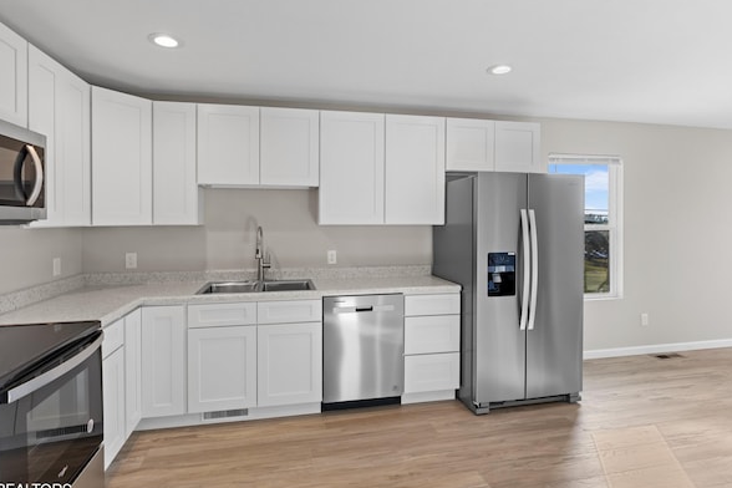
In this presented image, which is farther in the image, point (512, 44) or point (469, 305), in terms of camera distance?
point (469, 305)

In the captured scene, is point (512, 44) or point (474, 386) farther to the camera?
point (474, 386)

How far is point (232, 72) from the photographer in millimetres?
2920

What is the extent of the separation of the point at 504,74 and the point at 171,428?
3.32 m

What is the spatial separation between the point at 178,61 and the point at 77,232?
5.04ft

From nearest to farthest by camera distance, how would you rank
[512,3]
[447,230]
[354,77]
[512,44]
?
[512,3] → [512,44] → [354,77] → [447,230]

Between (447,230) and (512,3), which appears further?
(447,230)

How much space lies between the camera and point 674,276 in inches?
181

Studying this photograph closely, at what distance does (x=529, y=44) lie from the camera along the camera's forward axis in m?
2.49

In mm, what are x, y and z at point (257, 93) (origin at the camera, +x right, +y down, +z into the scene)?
(-860, -1181, 3367)

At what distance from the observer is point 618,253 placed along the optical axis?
4.47 m

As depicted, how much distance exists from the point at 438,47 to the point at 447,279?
179cm

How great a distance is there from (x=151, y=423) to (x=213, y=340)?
707mm

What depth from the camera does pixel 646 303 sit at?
451 cm

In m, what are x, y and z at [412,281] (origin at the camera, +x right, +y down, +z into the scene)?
(0.38, 0.31, 3.48)

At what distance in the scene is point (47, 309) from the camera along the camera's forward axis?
7.61 ft

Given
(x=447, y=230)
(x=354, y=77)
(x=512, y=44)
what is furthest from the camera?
(x=447, y=230)

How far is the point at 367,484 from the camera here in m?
2.26

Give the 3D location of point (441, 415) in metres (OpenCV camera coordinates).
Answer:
(0.55, 1.25, 3.11)

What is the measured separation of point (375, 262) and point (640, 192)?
2.89 m

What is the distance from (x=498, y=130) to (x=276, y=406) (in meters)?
2.86

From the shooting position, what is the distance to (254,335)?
2.92 metres

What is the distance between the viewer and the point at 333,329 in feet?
10.0
